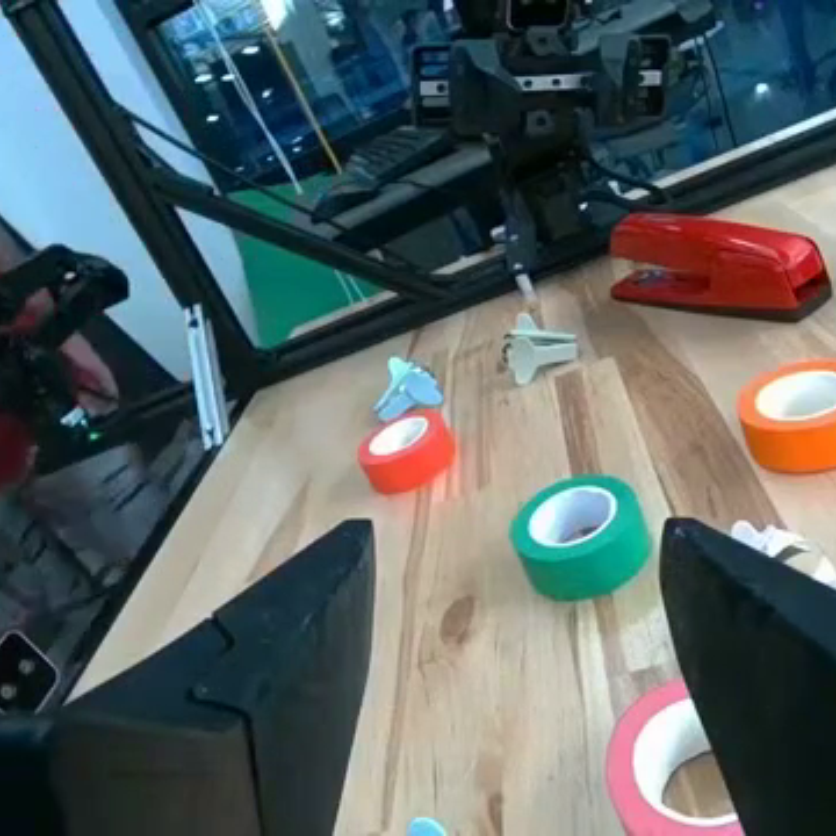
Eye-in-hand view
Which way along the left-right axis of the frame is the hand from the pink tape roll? left
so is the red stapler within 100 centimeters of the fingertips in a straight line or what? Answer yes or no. yes
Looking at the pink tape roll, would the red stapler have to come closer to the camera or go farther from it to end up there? closer
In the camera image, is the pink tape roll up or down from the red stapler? down
